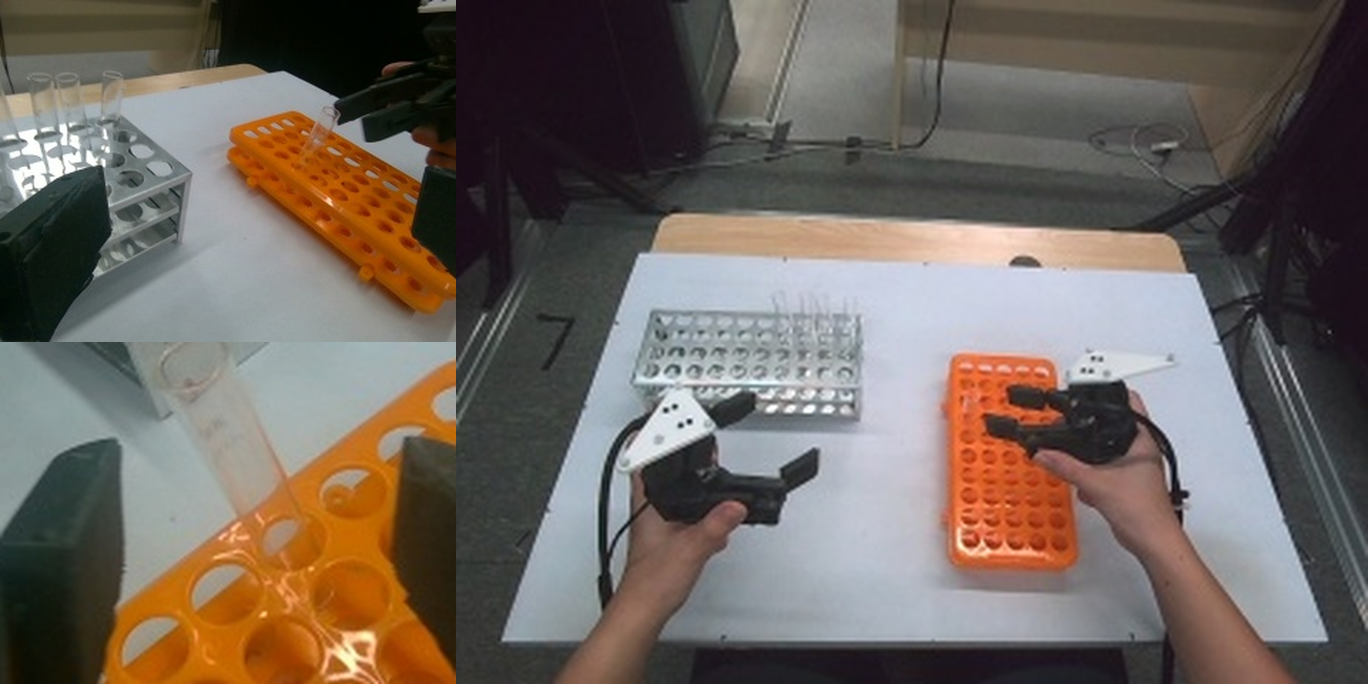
Looking through the camera, the test tube at (226, 440) is about 13 cm away.
The picture puts the spot at pixel (110, 510) at a depth of 9 cm.
Relative to the camera, the spot at pixel (349, 370) sits at a depth of 27 cm.
Of the spot at pixel (415, 582) and the spot at pixel (326, 427), the more remote from the camera is the spot at pixel (326, 427).
The spot at pixel (452, 507) lies at roughly 9 cm from the camera.
The range from the camera to the spot at pixel (184, 590) is 16 cm.
The camera is separated from the spot at pixel (123, 427) by 28 cm.
